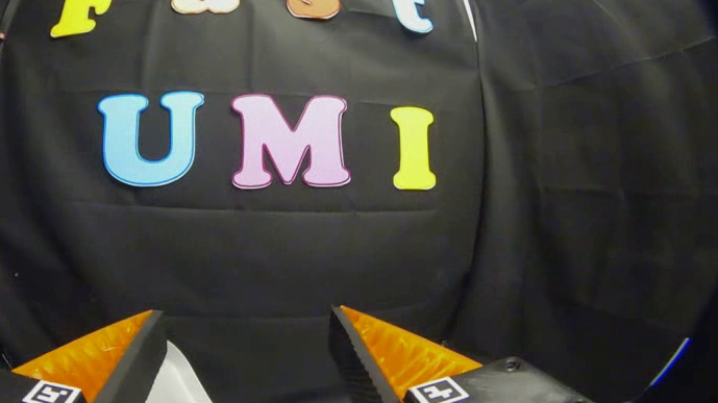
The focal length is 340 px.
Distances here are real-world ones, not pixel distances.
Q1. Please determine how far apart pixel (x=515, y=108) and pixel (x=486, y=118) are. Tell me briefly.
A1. Best guess: 0.143 m.

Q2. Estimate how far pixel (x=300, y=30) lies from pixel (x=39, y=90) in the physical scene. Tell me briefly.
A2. Best guess: 0.885 m.

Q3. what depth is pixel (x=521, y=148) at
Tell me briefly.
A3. 1.136 m, roughly.

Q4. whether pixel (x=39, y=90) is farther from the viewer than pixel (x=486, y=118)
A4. no

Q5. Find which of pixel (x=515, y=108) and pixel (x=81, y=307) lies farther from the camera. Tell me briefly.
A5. That would be pixel (x=515, y=108).

